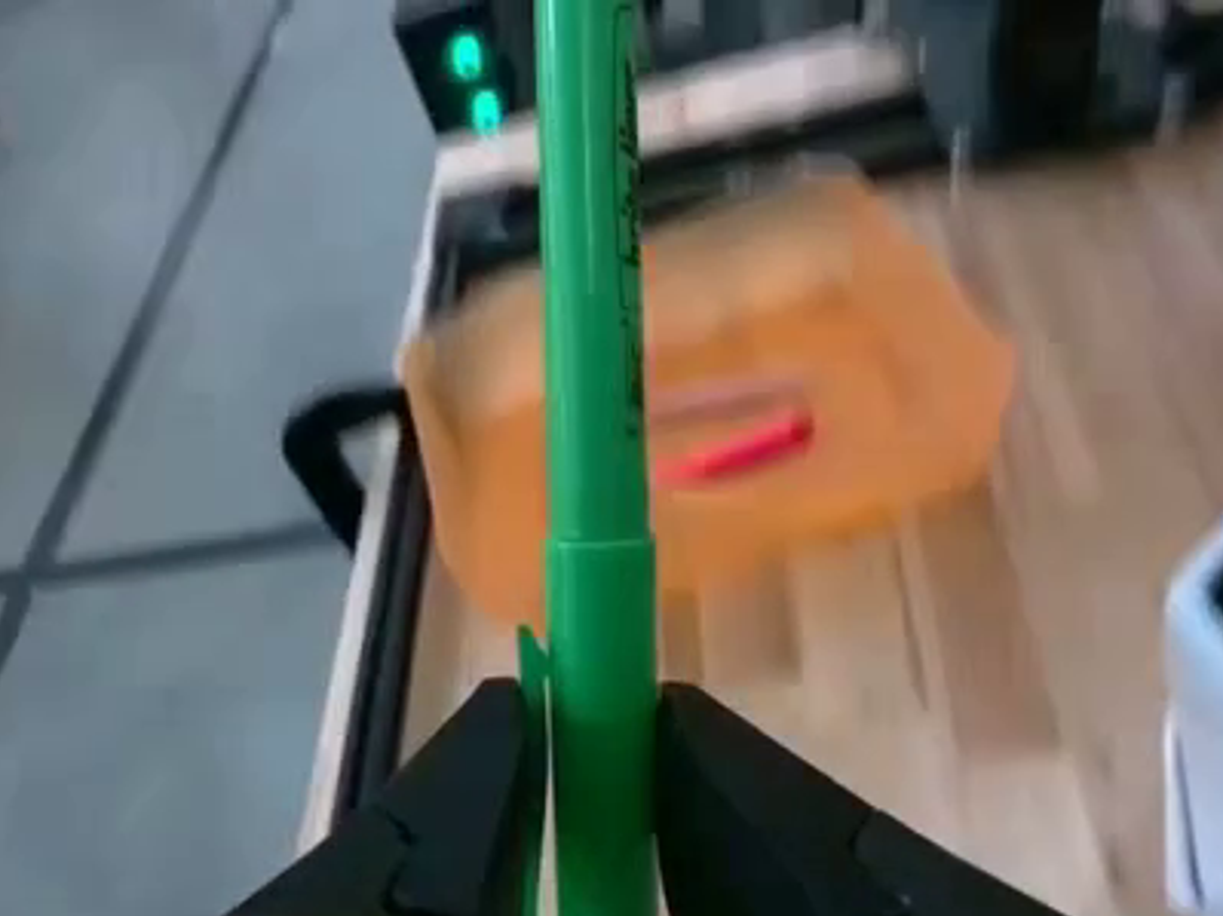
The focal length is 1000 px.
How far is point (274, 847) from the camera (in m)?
1.437
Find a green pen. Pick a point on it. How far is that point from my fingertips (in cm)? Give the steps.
Where the fingertips would meet: at (608, 733), depth ≈ 11.0 cm
Green pen: at (593, 678), depth ≈ 9.9 cm
Forward = object depth - fingertip depth = 9.9 - 11.0 = -1.1 cm
Right of the fingertips ≈ -0.2 cm
Down from the fingertips ≈ -0.7 cm
Total distance = sqrt(forward^2 + right^2 + down^2) = sqrt((-1.1)^2 + (-0.2)^2 + (-0.7)^2) = 1.3 cm
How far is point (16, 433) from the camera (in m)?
2.345
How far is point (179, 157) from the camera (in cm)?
301.9
